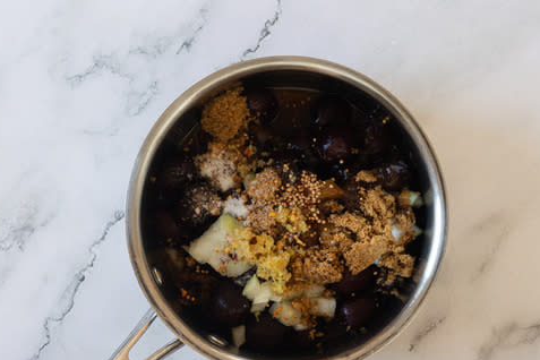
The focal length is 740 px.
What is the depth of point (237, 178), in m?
0.413
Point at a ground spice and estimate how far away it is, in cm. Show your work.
Position in the image: (225, 114)
Opposite edges: (213, 136), (241, 87)
Size in the image = √((241 - 213)² + (136 - 87)²) = 56 px
Actual size ≈ 3.1 cm
Distance = focal length · actual size / size in the image = 740 · 3.1 / 56 = 41.0 cm
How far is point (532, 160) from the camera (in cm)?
45.2
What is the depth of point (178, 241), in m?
0.412
